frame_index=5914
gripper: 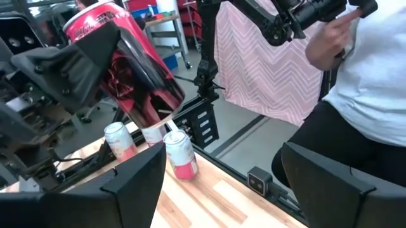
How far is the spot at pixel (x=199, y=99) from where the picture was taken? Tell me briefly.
It's about 88.7cm away.
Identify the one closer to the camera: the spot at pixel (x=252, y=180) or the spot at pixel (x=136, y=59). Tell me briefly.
Looks like the spot at pixel (x=136, y=59).
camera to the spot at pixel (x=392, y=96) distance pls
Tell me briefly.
It's 47.7cm away.
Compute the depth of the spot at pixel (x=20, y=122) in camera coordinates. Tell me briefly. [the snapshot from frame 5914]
It's about 15.9cm away.
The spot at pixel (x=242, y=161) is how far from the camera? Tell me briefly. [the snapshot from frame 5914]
Somewhere near 167.7cm.
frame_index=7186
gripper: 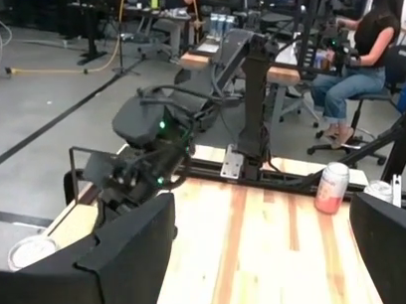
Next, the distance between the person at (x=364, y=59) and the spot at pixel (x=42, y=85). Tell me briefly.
Close to 322.8cm.
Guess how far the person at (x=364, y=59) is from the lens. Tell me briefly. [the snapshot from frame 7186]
It's about 222.1cm away.
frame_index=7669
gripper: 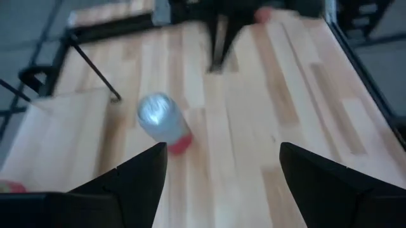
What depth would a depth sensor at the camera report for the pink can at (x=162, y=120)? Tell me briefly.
It's 30.7cm away.
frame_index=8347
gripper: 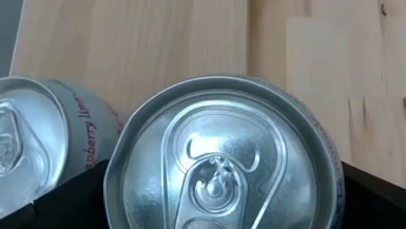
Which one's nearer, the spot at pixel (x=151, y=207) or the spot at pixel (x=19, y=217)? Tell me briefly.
It looks like the spot at pixel (x=19, y=217) is nearer.
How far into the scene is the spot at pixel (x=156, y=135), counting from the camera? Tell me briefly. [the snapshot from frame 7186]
About 42.4cm.
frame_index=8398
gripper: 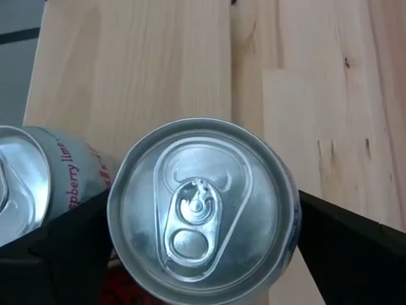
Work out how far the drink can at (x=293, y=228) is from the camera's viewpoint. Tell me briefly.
8.4cm or so.
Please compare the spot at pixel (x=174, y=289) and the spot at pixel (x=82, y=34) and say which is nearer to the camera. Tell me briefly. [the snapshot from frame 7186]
The spot at pixel (x=174, y=289).
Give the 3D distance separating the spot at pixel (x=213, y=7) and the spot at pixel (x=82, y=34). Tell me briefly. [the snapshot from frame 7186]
About 209.0cm, straight-line.
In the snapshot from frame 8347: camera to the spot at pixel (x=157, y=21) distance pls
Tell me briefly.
26.8cm from the camera.
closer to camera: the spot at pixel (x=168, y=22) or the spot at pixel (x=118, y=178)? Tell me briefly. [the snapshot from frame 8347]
The spot at pixel (x=118, y=178) is closer.
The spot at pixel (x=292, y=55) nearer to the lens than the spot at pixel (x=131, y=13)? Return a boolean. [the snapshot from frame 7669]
True
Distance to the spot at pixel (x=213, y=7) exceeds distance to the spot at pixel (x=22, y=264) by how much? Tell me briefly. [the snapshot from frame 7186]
The spot at pixel (x=213, y=7) is 325.9cm farther back.
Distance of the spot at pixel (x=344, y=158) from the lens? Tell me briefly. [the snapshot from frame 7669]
The spot at pixel (x=344, y=158) sits about 33.5cm away.
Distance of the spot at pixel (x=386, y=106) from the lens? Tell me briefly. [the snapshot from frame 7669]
It's 36.5cm away.
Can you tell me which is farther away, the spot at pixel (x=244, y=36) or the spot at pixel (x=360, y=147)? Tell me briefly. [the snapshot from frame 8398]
The spot at pixel (x=244, y=36) is further away.
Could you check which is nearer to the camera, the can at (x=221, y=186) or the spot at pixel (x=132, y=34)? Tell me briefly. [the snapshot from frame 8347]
That's the can at (x=221, y=186).
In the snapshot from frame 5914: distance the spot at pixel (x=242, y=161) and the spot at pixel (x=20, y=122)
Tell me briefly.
Close to 162.4cm.
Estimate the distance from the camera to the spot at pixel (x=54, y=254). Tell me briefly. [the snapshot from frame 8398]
Maybe 5.8cm.
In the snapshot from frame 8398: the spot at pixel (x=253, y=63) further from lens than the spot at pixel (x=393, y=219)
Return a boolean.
True
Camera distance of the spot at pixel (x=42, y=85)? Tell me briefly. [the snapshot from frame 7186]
Around 364.5cm.
